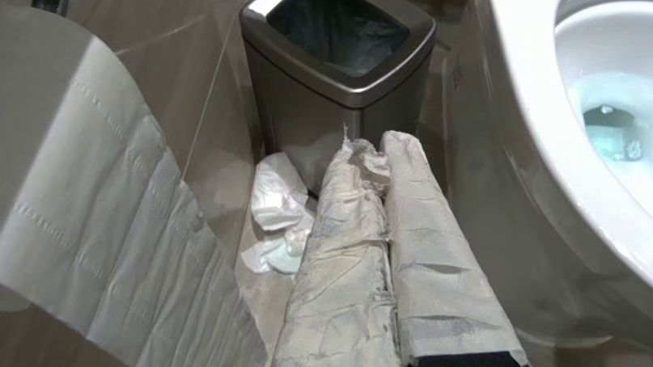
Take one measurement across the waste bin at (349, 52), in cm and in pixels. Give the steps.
Physical span ≈ 27.4 cm
Edges: (258, 111), (419, 8)
Span in the image = √((419 - 258)² + (111 - 8)²) = 191 px
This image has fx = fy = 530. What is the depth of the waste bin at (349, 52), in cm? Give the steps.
Depth = focal length × physical span / span in the image = 530 × 27.4 / 191 = 76.0 cm
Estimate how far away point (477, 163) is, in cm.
81.7
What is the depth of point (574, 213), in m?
0.393
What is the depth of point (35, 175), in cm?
18.3
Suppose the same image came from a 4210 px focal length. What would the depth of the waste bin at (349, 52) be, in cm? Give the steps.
Depth = focal length × physical span / span in the image = 4210 × 27.4 / 191 = 603.9 cm
